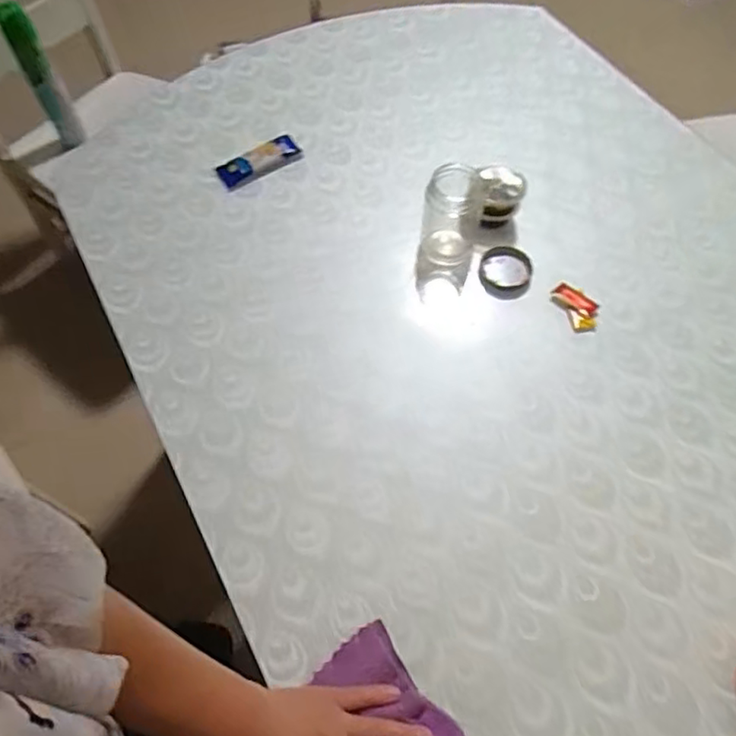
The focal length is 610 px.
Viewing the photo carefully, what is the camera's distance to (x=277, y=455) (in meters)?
0.64

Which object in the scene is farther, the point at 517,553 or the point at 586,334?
the point at 586,334

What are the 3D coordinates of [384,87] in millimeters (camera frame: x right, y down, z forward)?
(26, -438, 948)

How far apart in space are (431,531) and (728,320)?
0.45 meters

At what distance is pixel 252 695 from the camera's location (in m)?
0.46

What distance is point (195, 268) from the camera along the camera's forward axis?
2.549 feet

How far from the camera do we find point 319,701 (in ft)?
1.63

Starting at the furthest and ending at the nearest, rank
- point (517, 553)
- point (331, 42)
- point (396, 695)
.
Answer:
point (331, 42)
point (517, 553)
point (396, 695)

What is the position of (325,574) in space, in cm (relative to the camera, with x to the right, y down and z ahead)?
(-4.1, 19.8, 58.2)

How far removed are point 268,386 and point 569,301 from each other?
37.6 centimetres

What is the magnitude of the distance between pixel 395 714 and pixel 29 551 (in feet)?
1.07

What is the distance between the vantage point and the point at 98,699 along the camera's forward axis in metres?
0.32

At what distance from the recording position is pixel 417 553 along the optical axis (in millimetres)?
592

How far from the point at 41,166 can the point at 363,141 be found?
82.8cm

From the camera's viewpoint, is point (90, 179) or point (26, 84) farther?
point (26, 84)

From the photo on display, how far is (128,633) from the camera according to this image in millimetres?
421

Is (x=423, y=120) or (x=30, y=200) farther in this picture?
(x=30, y=200)

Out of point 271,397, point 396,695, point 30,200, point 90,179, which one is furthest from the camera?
point 30,200

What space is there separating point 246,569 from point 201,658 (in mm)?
146

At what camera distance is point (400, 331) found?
0.74 metres

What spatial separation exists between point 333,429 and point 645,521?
0.33m

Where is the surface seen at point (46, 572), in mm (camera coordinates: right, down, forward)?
(-190, 121, 358)

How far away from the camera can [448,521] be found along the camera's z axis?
61.0 cm
